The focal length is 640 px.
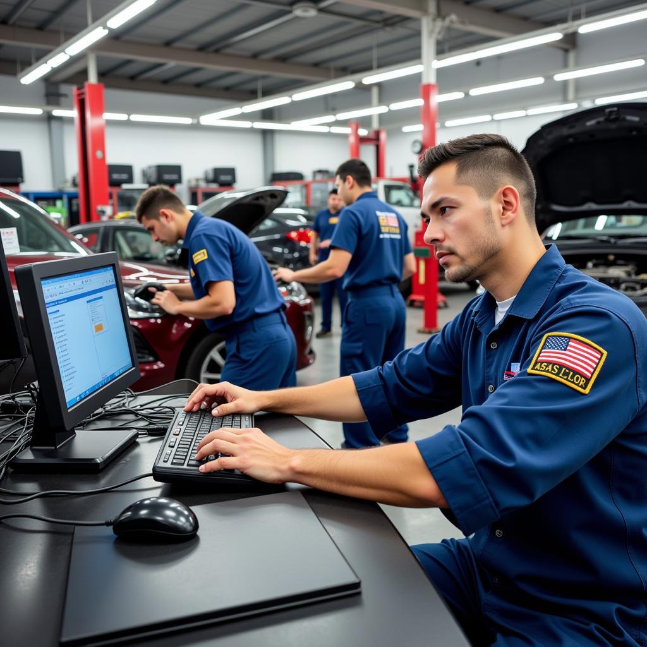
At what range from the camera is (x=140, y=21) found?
441 inches

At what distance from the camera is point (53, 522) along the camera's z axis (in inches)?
42.9

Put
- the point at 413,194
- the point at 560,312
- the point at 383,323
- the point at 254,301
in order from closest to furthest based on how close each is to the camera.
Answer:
the point at 560,312 → the point at 254,301 → the point at 383,323 → the point at 413,194

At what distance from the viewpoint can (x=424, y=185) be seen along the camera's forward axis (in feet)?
4.63

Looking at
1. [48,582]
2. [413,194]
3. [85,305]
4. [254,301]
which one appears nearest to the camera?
[48,582]

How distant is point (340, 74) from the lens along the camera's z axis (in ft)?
52.0

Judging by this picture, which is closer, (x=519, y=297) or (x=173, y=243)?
(x=519, y=297)

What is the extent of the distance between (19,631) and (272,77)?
17604 millimetres

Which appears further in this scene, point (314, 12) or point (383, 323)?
point (314, 12)

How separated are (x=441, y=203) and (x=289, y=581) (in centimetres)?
83

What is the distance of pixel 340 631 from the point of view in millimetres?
795

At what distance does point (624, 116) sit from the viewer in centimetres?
336

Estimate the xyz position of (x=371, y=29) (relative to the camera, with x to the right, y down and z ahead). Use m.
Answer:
(0.93, -5.65, 12.32)

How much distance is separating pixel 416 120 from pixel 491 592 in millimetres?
17966

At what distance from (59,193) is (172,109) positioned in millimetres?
5749

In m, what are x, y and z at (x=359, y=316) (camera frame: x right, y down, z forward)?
(0.20, -0.04, 3.57)

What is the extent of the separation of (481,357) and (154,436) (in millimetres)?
813

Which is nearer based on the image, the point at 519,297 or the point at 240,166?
the point at 519,297

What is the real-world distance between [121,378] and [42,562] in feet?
2.16

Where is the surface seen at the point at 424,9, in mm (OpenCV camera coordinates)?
(1263, -3916, 7988)

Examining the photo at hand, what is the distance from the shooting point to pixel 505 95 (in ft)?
51.4

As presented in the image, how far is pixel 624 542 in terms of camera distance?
109 centimetres

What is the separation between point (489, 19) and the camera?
10.8 meters
